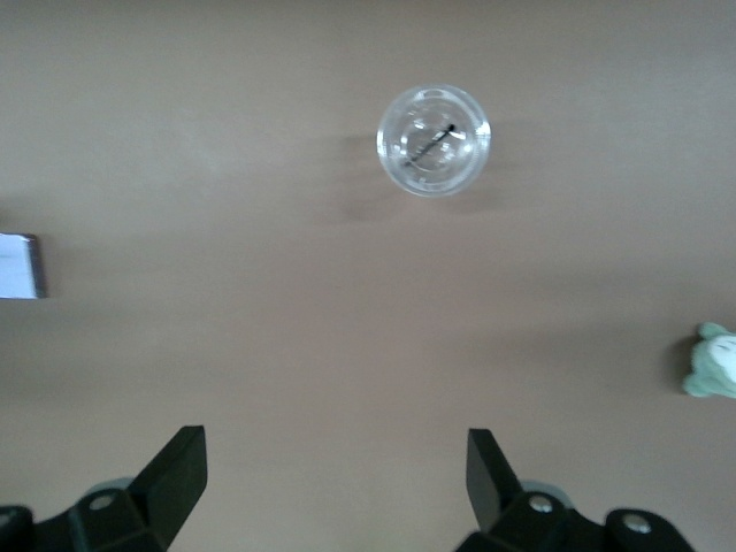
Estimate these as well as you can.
Question: the camera and point (13,146) more than 51 in apart? (Y/N)
Answer: N

Question: How much distance lies between point (13,146) and point (208,301), point to point? [inches] Leave out the unit.
Answer: 12.4

Question: Under 40 in from the camera, point (428,401)? (Y/N)
Answer: Y

